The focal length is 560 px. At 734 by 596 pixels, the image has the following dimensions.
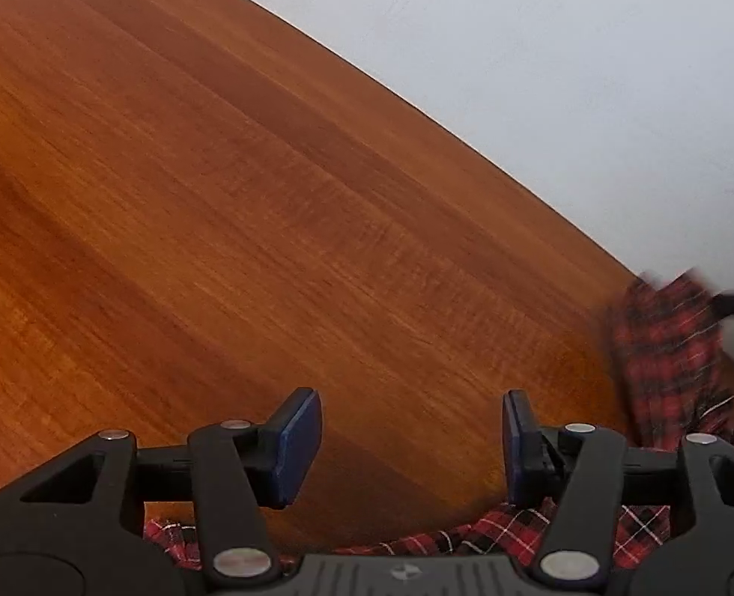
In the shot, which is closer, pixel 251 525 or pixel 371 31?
pixel 251 525

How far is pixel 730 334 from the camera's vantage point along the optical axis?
19.49 inches

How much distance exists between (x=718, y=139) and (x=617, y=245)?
143mm

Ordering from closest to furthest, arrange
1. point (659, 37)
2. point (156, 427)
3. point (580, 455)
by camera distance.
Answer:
point (580, 455) < point (156, 427) < point (659, 37)

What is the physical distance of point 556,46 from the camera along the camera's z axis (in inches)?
15.90

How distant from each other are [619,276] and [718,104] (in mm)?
187

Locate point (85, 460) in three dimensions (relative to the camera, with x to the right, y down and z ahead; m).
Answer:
(-0.048, 0.028, 0.084)

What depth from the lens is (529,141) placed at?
46.7cm

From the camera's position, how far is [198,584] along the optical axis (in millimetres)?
59

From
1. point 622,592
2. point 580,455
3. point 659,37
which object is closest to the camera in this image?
point 622,592

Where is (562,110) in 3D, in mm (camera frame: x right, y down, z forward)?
(163, -158, 436)

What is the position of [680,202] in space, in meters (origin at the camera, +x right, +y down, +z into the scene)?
(0.275, -0.082, 0.437)

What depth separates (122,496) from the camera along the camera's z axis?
2.92 inches

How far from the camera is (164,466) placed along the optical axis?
0.293 feet

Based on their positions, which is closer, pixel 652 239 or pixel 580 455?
pixel 580 455

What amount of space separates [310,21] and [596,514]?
1.664ft

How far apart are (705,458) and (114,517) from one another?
9.1 cm

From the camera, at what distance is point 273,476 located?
0.316 feet

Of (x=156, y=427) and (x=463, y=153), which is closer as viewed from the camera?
(x=156, y=427)

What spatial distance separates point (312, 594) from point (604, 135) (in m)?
0.462

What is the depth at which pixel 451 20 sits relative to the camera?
426 mm

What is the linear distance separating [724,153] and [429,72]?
0.268 meters

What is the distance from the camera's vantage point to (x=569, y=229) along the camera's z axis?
495 millimetres
